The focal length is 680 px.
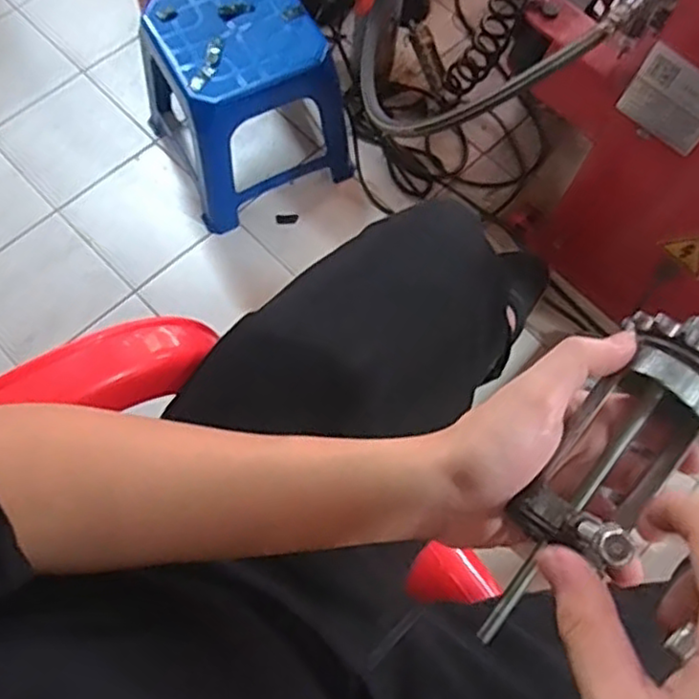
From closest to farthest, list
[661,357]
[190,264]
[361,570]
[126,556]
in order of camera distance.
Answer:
[661,357] → [126,556] → [361,570] → [190,264]

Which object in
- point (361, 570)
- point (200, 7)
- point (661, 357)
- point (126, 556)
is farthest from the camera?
point (200, 7)

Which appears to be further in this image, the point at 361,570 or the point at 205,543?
the point at 361,570

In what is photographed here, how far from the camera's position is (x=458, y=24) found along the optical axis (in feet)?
4.41

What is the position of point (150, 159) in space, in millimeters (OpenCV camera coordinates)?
(-348, -333, 1196)

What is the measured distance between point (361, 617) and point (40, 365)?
0.831 ft

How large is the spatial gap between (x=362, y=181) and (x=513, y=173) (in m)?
0.27

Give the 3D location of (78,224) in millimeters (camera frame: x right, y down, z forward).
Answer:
(-454, -211, 1150)

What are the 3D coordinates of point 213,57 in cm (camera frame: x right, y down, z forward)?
(-18.7, -40.3, 94.2)

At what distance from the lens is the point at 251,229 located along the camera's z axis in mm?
1149

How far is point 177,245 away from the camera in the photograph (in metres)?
1.12

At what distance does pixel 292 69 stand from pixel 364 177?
0.28 metres

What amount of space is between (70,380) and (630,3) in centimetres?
65.8

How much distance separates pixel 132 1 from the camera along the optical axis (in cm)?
132.0

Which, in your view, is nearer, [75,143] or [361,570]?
[361,570]

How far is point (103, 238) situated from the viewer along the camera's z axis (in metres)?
1.15

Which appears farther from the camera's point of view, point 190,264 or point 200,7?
point 190,264

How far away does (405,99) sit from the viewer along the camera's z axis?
125.6cm

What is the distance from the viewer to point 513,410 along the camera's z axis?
286mm

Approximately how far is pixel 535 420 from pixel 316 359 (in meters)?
0.19

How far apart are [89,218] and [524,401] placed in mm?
1036

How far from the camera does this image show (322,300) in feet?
1.54

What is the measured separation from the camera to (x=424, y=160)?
3.902 ft
